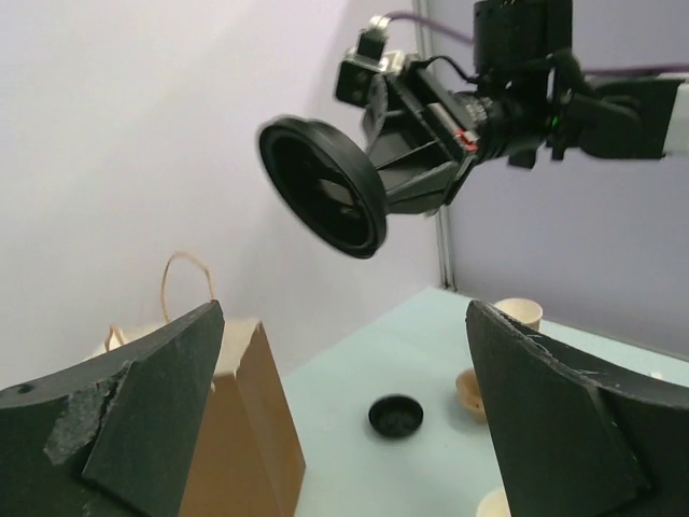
Q1. How far from the surface at (624, 25) is the surface at (207, 116), in cm?
A1. 67.3 centimeters

Q2. How far from the surface at (535, 435) is the surface at (593, 198), in cm?
A2. 83.6 centimeters

Q3. How far from the surface at (67, 377) is the surface at (160, 319), in cm?
A3. 64.4 centimeters

Q4. I need to know: is the surface at (67, 377) over 20 centimeters from the camera?
A4. no

Q5. What is the distance between the camera and the surface at (535, 435), in cm?
A5. 9.6 centimeters

Q6. Which object lies further away from the lens, the surface at (207, 116) or the surface at (268, 352)?
A6. the surface at (207, 116)

